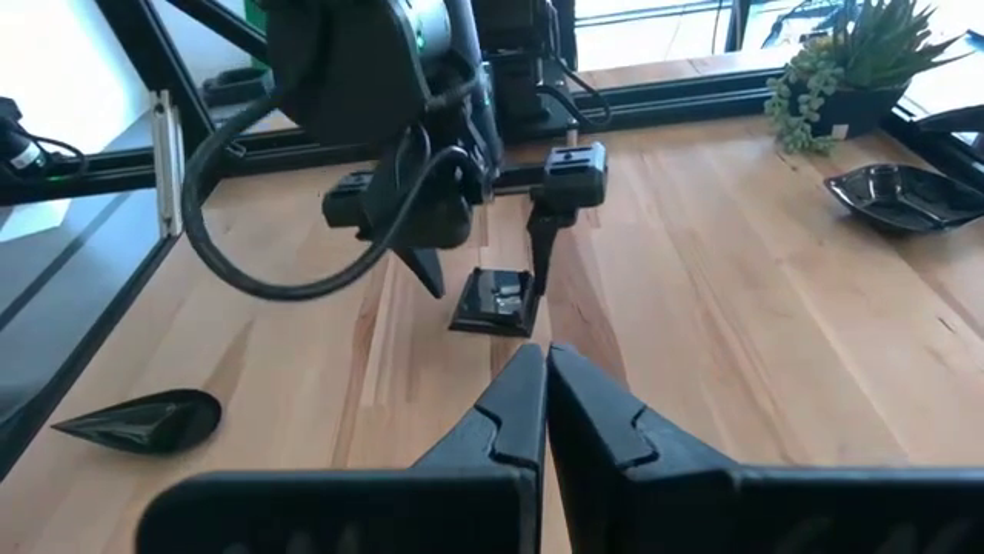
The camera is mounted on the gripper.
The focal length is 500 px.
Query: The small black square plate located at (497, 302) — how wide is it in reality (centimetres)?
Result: 6.1 centimetres
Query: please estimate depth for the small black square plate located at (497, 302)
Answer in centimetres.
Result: 37.6 centimetres
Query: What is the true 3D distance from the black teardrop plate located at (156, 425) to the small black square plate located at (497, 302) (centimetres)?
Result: 24.3 centimetres
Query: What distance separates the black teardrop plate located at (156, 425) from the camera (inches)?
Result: 12.7 inches
